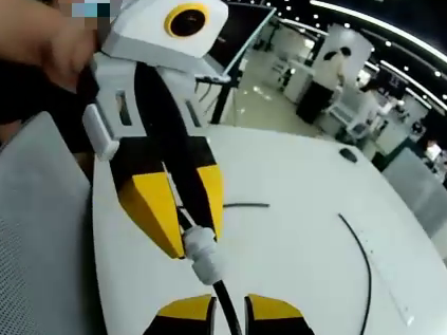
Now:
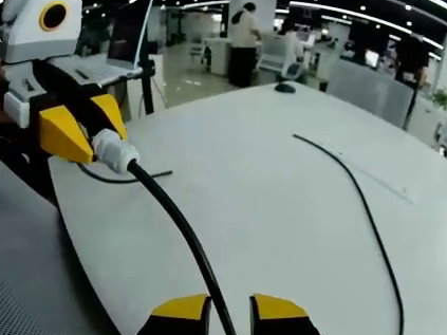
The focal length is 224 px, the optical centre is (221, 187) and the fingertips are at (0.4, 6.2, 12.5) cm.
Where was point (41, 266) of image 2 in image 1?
[56, 249]
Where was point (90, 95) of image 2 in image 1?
[197, 163]
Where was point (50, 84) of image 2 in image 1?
[151, 117]
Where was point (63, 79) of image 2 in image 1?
[171, 117]
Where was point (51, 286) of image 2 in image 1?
[59, 274]
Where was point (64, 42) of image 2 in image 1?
[185, 57]
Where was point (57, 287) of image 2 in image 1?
[64, 276]
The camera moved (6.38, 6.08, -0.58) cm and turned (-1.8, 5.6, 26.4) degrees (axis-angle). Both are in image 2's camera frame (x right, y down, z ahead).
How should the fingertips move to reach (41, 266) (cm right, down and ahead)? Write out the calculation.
In image 1: (56, 249)
Lens distortion: too large to triangulate
Depth: about 21.5 cm
Right of the camera: about -24.3 cm
Down from the camera: about 10.7 cm
Offset = (right, down, depth) - fingertips = (-24.3, 10.7, 21.5) - (0.4, 6.2, 12.5) = (-24.7, 4.5, 9.0) cm
Would the fingertips close on that exact spot? no
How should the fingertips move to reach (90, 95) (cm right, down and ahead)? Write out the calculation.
In image 1: (197, 163)
Lens distortion: too large to triangulate
Depth: about 13.7 cm
Right of the camera: about -9.9 cm
Down from the camera: about -7.0 cm
Offset = (right, down, depth) - fingertips = (-9.9, -7.0, 13.7) - (0.4, 6.2, 12.5) = (-10.3, -13.2, 1.2) cm
Would the fingertips close on that exact spot? no
